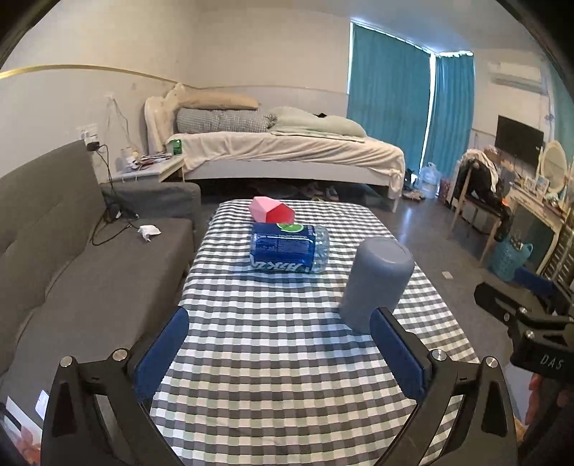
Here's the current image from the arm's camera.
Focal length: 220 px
Is the width of the blue-labelled plastic bottle shorter than 0.2 meters? Yes
i need to know: does the blue-labelled plastic bottle go farther from the camera or closer to the camera when it's moved to the checked cloth seen at (268, 381)? Closer
In the image, is the red-pink box seen at (266, 209) up or down from the checked cloth seen at (268, 381)? Up
Benchmarked against the checked cloth seen at (268, 381), is the red-pink box seen at (266, 209) farther or closer from the viewer's standpoint? Farther
Which direction in the image, down or up, should the checked cloth seen at (268, 381) be moved toward the blue-labelled plastic bottle? Up
